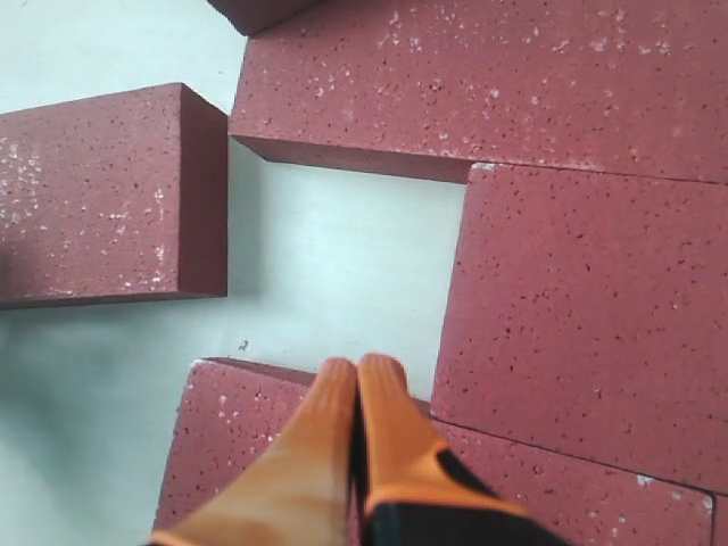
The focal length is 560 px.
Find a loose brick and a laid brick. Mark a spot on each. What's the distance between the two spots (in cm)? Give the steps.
Loose brick: at (104, 193), depth ≈ 31.9 cm
Laid brick: at (592, 320), depth ≈ 23.4 cm
Difference across the image ≈ 24.9 cm
Depth difference = 31.9 − 23.4 = 8.5 cm
Straight-line distance = √(difference across the image² + depth difference²) = √(24.9² + 8.5²) = 26.3 cm
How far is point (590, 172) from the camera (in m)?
0.24
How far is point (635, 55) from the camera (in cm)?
24.5
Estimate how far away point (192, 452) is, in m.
0.28
